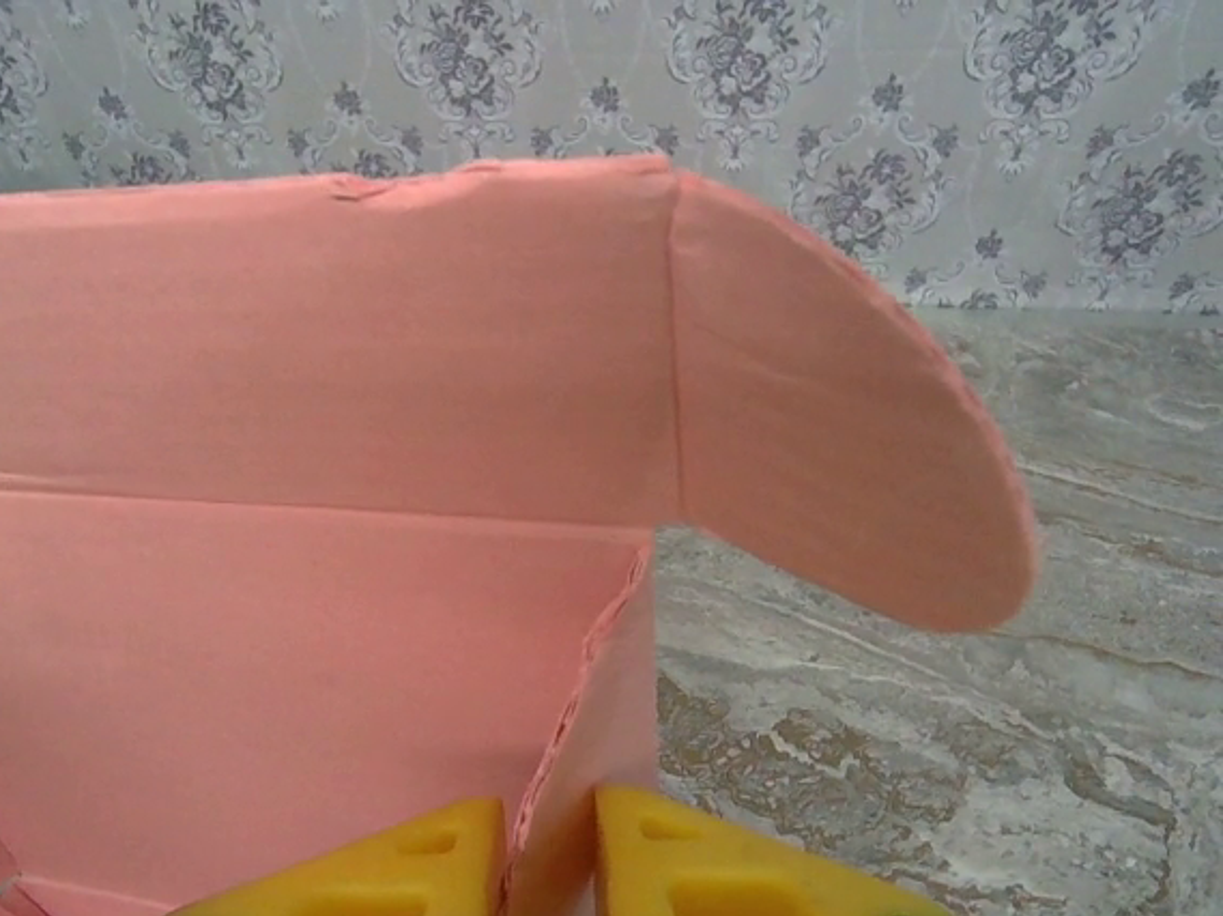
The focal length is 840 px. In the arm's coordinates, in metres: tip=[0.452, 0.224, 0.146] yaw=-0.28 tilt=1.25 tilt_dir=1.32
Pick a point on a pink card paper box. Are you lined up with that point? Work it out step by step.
Pink card paper box: at (237, 431)
Going straight down, the gripper lands at: (547, 834)
Error right in the picture: about -0.030 m
Error up in the picture: about 0.028 m
Picture right, in the arm's axes = (cos(yaw), sin(yaw)) = (cos(-0.28), sin(-0.28)) = (0.961, -0.276)
Picture up, in the arm's axes = (-sin(yaw), cos(yaw)) = (0.276, 0.961)
Move = error right * picture right + error up * picture up = -0.030 * (0.961, -0.276) + 0.028 * (0.276, 0.961) = (-0.021, 0.035) m
New position = tip + move = (0.452, 0.224) + (-0.021, 0.035) = (0.431, 0.259) m
Distance to move = sqrt((-0.021)^2 + 0.035^2) = 0.041 m
Lined up (within 0.02 m)? 0.041 >= 0.02, so no
